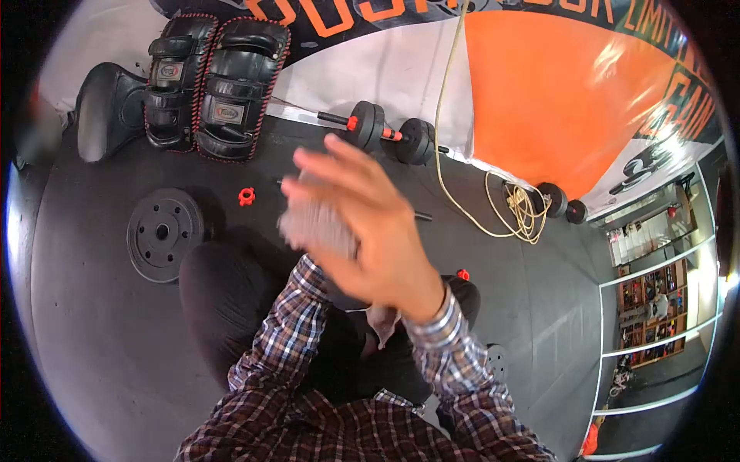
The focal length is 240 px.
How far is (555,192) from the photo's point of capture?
4.078 feet

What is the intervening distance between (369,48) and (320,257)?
0.61 m

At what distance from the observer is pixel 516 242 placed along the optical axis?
108.2 centimetres

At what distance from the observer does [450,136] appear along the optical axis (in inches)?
36.98

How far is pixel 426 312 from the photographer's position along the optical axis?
20.0 centimetres

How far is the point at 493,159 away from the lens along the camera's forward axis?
3.750ft

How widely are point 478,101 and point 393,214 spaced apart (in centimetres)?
78.6

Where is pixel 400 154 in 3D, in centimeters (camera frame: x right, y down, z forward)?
(10.0, -25.2, 84.0)

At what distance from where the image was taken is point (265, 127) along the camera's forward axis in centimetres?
66.7

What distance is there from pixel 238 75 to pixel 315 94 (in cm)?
31.2

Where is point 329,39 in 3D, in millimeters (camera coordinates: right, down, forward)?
(-116, -496, 487)

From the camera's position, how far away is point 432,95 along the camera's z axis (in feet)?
2.27

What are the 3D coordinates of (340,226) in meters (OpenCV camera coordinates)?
(-0.023, 0.002, 0.165)

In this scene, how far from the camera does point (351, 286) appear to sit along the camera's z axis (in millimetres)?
178

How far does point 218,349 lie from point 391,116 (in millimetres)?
850

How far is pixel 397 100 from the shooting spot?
0.72 metres

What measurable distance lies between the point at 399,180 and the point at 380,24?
0.58 metres
